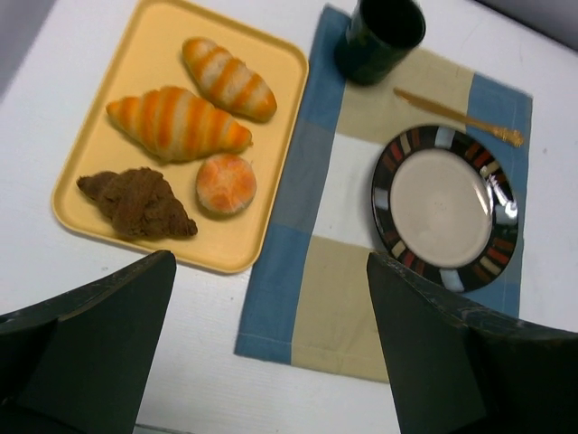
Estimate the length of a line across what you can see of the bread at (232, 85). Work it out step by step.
Real size ≈ 12.9 cm
Endpoints: (182, 48), (272, 115)
Size in pixels = √((272 − 182)² + (115 − 48)²) = 112 px
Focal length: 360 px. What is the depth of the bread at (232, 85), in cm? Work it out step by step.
Distance = focal length × real size / size in pixels = 360 × 12.9 / 112 = 41.5 cm
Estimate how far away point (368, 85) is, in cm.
48.8
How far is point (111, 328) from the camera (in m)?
0.099
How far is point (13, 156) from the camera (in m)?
0.362
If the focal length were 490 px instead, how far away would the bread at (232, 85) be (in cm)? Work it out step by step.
Distance = focal length × real size / size in pixels = 490 × 12.9 / 112 = 56.4 cm
